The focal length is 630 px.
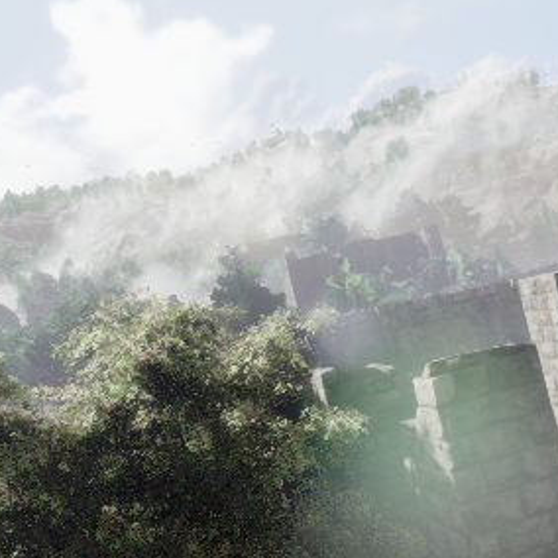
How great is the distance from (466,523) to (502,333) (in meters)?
17.7

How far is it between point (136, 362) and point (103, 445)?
3.40 ft

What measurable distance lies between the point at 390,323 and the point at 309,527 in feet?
50.4

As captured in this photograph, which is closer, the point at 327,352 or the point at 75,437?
the point at 75,437

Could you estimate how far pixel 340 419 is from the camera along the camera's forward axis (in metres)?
9.21

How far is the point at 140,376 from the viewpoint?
7.65 meters

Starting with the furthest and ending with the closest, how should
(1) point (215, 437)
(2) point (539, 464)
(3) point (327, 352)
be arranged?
1. (3) point (327, 352)
2. (1) point (215, 437)
3. (2) point (539, 464)

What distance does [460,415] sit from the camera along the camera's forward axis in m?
6.45

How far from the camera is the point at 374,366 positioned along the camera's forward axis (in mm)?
11676

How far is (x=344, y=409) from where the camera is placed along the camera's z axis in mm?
10966

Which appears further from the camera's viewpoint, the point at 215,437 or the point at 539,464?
the point at 215,437

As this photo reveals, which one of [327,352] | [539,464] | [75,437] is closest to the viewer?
[539,464]

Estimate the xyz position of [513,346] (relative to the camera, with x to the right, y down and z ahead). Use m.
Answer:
(2.53, 0.74, 6.67)

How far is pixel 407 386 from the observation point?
70.1 ft

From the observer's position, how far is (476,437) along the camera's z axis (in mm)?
6456

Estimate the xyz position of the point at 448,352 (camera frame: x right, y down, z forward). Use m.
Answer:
(6.15, 2.69, 22.38)

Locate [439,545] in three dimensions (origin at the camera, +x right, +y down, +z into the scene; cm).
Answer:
(184, 305, 712)

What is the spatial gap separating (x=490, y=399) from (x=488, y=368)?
327 mm

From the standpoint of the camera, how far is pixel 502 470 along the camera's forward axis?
21.2 feet

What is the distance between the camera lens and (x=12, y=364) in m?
45.1

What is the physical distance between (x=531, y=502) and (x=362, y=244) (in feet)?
221

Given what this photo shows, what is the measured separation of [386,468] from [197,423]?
16.8 ft

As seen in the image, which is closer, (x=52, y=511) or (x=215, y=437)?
(x=52, y=511)
